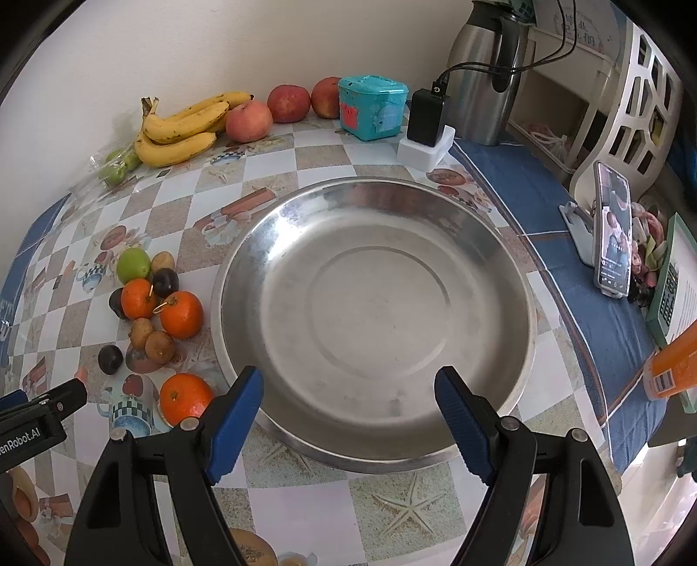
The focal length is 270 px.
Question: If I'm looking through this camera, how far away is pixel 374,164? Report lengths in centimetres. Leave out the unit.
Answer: 29.6

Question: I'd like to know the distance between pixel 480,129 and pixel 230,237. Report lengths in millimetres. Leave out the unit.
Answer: 414

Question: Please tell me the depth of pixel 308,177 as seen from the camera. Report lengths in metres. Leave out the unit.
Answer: 0.279

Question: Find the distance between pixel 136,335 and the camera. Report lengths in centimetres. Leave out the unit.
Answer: 16.3

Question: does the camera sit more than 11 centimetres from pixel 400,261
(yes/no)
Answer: Yes

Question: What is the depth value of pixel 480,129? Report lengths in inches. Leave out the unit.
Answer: 13.3

